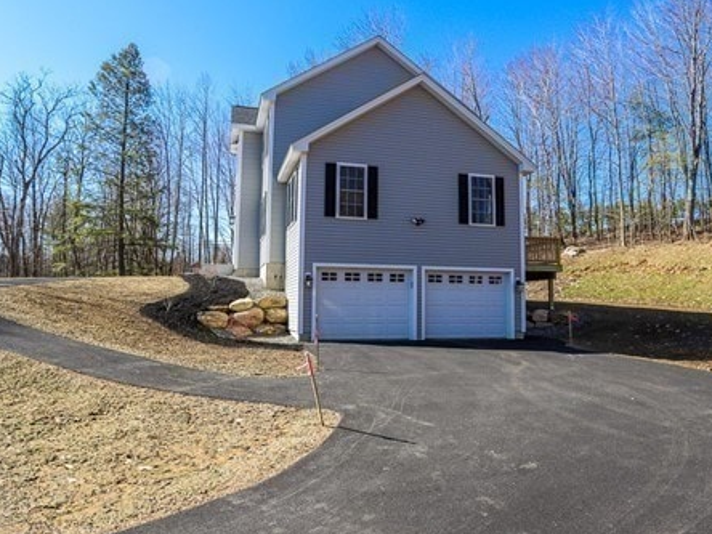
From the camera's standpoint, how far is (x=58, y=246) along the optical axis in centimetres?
3076

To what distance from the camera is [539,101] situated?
33.7 m

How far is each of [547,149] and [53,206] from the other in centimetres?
3192

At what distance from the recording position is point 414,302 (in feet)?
48.8

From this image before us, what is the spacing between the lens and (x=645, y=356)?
1232cm

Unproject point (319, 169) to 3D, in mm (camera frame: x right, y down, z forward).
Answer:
(-931, -2593, 14624)

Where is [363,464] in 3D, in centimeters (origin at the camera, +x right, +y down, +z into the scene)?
(8, 195, 556)

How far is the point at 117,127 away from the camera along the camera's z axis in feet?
93.8

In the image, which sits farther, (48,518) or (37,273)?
(37,273)

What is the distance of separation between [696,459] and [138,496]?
526 centimetres

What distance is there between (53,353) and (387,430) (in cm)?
679

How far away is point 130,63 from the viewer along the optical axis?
29.3m

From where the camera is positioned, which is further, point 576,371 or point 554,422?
point 576,371

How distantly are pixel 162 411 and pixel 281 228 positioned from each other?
32.9 feet

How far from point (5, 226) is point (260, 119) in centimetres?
2407

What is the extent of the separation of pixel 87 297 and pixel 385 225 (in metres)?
8.58

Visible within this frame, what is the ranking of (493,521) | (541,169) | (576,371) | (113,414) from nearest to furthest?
(493,521) → (113,414) → (576,371) → (541,169)

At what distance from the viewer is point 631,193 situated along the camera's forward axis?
30722 mm

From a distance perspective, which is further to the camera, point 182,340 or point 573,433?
point 182,340

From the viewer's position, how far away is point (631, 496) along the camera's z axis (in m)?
4.43

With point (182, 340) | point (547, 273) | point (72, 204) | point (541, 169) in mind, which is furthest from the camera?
point (541, 169)

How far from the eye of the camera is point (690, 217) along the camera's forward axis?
25.8 metres

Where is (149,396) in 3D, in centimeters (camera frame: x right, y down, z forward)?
(-299, 189, 837)
